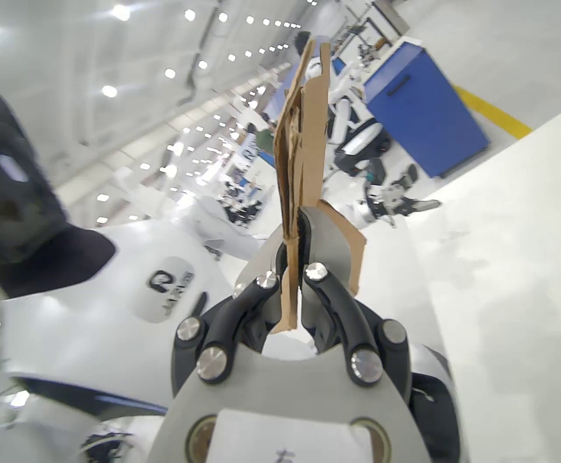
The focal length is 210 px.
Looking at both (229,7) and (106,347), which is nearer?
(106,347)

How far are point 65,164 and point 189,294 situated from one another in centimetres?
491.6

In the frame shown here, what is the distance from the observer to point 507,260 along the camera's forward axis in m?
0.421

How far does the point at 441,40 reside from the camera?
306.1cm

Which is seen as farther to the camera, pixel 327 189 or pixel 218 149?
pixel 218 149

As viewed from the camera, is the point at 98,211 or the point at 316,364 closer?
the point at 316,364

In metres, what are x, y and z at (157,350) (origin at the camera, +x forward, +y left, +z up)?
(0.266, 0.170, -0.160)

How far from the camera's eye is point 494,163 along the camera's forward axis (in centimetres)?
56.3

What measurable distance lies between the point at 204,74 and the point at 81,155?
334.6 centimetres

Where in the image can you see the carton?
[302, 144]

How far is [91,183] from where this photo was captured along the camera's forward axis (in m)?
3.490

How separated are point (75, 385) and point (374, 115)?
1.599 meters

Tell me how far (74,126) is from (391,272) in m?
5.154

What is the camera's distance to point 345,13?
15.288 ft

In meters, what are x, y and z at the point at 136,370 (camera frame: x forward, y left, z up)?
(0.249, 0.189, -0.177)

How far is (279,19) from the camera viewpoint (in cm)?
539.2

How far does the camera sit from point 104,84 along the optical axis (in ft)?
10.613

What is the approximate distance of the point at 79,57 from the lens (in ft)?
8.612
